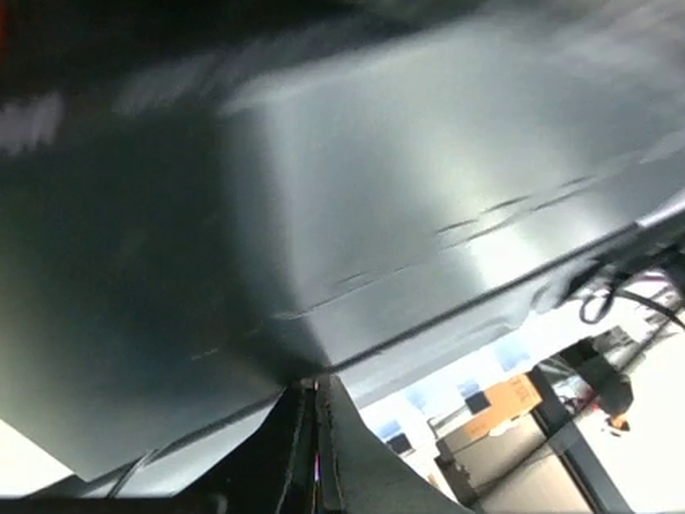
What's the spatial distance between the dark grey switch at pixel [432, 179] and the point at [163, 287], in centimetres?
around 4.5 centimetres
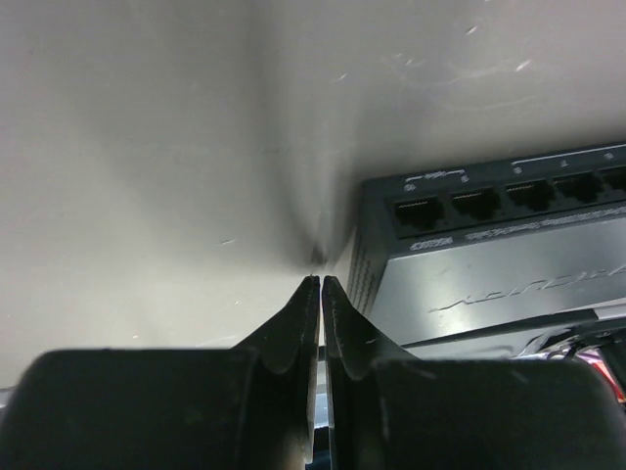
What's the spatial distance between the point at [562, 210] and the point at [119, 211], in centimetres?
around 11.9 centimetres
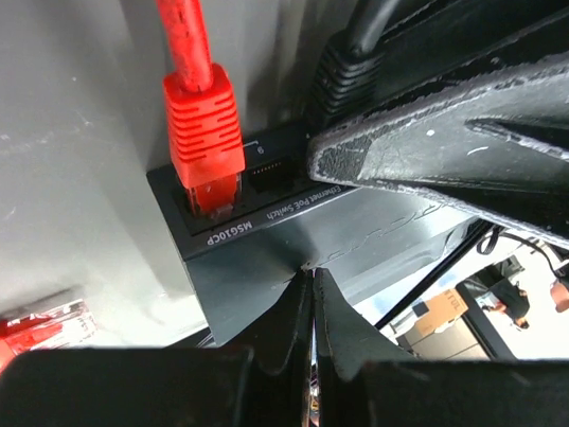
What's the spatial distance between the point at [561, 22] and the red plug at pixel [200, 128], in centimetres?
around 6.3 centimetres
